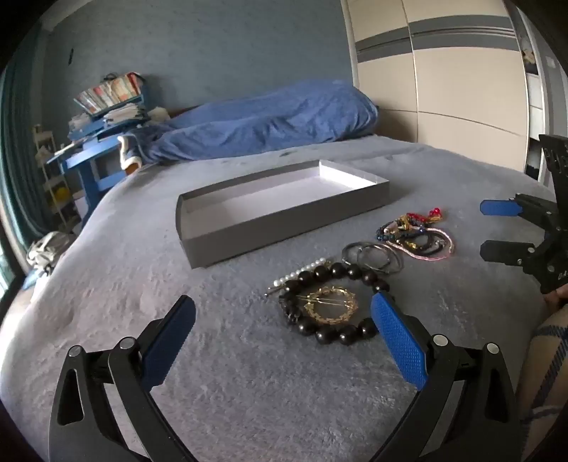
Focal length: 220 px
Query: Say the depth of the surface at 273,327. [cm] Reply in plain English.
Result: The surface at 273,327 sits 14.8 cm from the camera.
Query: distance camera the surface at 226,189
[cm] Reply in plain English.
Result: The z-distance from the camera to the surface at 226,189 is 37.7 cm.
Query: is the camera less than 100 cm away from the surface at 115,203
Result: Yes.
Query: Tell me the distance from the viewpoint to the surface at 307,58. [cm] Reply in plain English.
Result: Looking through the camera, the surface at 307,58 is about 149.7 cm away.
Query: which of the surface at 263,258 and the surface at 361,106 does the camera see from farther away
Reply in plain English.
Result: Depth comparison of the surface at 263,258 and the surface at 361,106: the farther is the surface at 361,106.
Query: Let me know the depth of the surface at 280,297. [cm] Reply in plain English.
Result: Seen from the camera, the surface at 280,297 lies at a depth of 16.2 cm.
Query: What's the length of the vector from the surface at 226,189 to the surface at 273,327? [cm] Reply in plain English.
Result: Taking depth into account, the surface at 226,189 and the surface at 273,327 are 28.9 cm apart.
